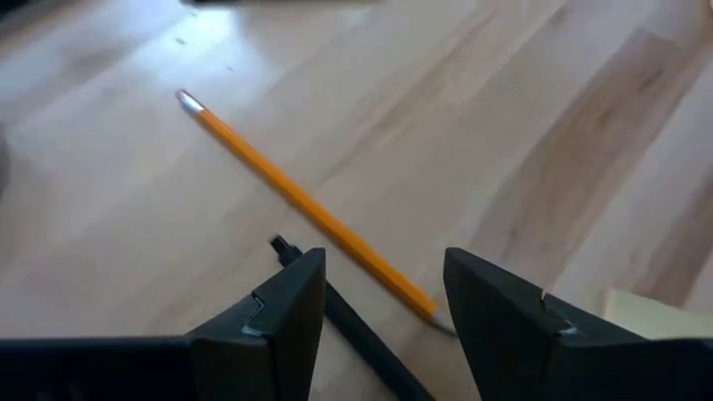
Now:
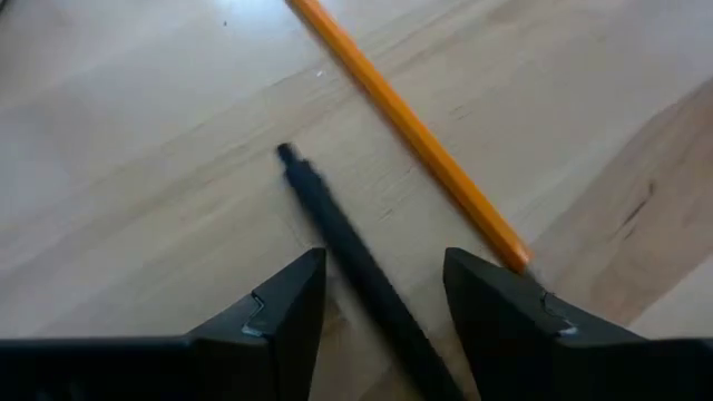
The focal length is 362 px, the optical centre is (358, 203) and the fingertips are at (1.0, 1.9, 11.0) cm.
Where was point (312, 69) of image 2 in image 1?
[255, 193]
